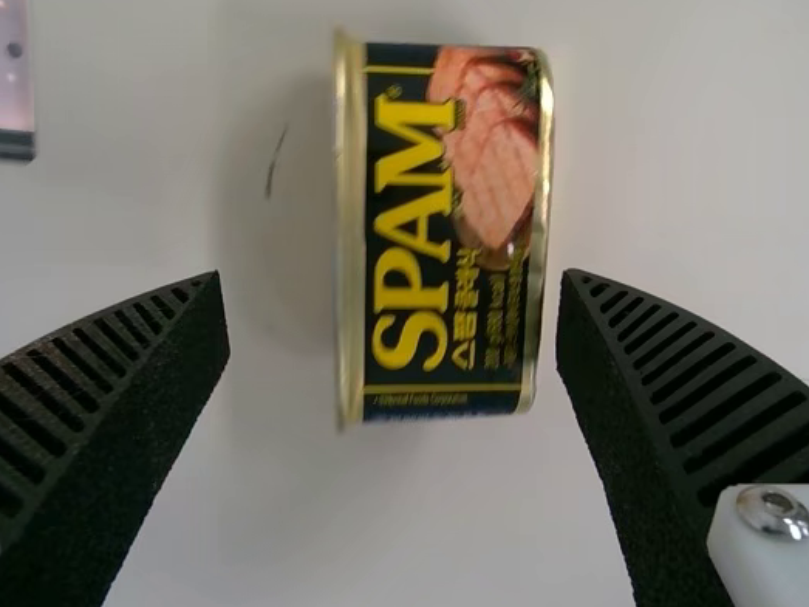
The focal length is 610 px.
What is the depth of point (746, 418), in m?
0.085
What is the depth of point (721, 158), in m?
0.196
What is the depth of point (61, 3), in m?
0.168
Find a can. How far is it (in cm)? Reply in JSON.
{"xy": [446, 127], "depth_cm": 13.2}
